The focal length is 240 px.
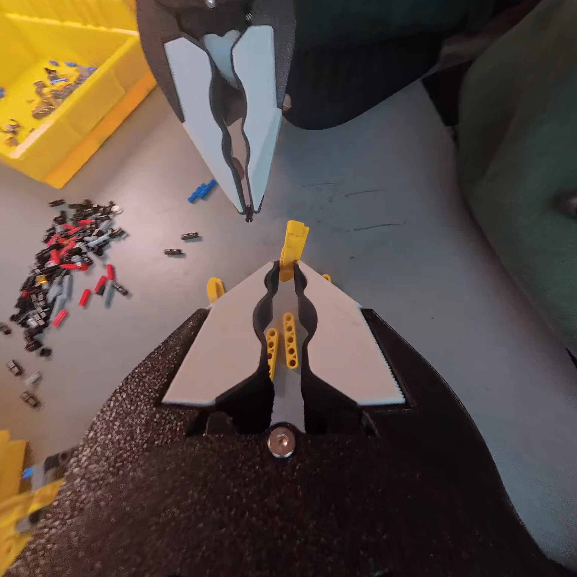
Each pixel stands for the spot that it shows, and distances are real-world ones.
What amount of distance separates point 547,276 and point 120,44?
1.582ft

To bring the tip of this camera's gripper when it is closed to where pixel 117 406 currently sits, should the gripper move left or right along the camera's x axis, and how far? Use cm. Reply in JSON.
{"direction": "left", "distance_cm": 4.4}

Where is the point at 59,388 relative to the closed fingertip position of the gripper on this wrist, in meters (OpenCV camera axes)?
(-0.184, 0.095, 0.043)

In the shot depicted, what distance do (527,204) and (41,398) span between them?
1.221 feet

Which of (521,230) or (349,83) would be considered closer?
(521,230)

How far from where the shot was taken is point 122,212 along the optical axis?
0.832 ft

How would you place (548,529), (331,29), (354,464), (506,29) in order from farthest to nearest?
(506,29) → (331,29) → (548,529) → (354,464)

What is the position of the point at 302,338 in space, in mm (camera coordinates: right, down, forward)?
(10, 37, 181)

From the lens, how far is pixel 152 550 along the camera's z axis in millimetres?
38

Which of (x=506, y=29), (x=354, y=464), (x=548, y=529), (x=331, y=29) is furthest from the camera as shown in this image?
(x=506, y=29)

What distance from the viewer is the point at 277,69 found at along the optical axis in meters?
0.145

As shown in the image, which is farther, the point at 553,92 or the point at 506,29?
the point at 506,29

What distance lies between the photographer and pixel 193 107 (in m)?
0.151

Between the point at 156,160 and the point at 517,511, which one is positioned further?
the point at 156,160

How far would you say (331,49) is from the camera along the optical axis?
0.845 ft

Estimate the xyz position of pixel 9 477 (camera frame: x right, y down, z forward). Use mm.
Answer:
(-191, 130, 166)

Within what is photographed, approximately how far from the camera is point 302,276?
120mm

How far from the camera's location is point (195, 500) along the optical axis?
4.4 centimetres

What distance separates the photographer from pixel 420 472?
4.8cm

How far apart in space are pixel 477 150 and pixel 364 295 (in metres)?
0.137

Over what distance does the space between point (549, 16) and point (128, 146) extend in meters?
0.380

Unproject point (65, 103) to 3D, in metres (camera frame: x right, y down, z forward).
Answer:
(-0.226, -0.188, 0.246)

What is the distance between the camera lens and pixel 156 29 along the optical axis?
14.0cm

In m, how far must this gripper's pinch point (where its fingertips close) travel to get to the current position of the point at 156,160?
0.232

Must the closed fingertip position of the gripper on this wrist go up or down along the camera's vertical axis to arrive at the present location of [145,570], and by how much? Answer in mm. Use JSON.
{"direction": "down", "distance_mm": 57}

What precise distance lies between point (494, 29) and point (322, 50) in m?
0.182

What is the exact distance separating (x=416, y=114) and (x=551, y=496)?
0.303 m
